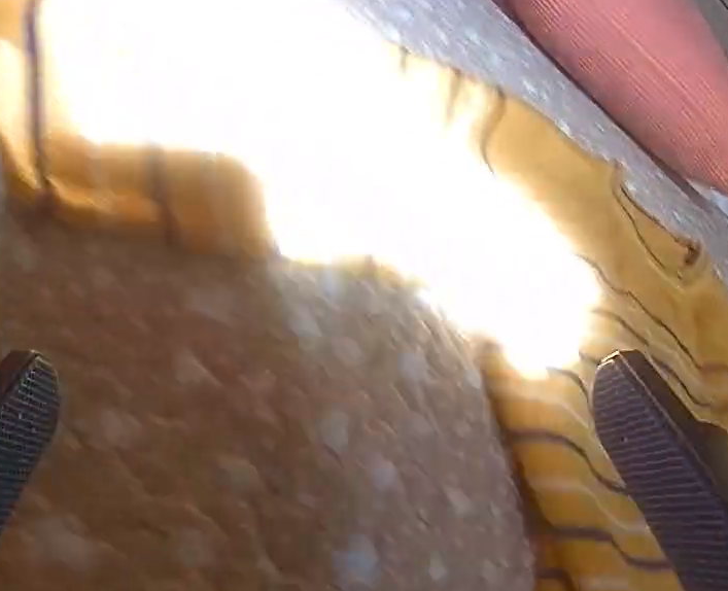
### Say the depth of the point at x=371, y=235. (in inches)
About 10.8 in.

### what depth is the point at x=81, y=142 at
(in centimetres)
About 19.4 cm.

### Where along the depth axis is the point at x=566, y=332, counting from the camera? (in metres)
About 0.336 m.

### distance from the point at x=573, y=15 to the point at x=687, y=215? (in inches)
About 10.2 in.

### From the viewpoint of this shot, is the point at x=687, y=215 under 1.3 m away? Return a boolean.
True

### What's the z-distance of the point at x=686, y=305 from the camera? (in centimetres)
About 47.9 cm.

